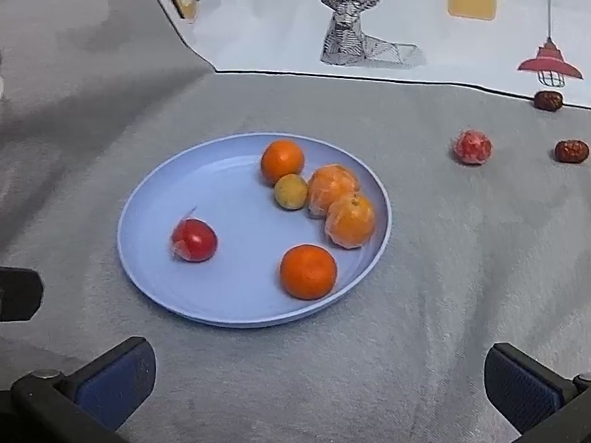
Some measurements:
**For a viewer looking at a mirror reflection of this photo, which item sits on the right-hand side, the red fruit at column 195, row 240 or the small yellow fruit at column 289, row 191?**
The red fruit

**Which way, leftward or rightward in the camera's view, must the small yellow fruit at column 289, row 191 be slid to knock into the red fruit at column 195, row 240?**
Leftward

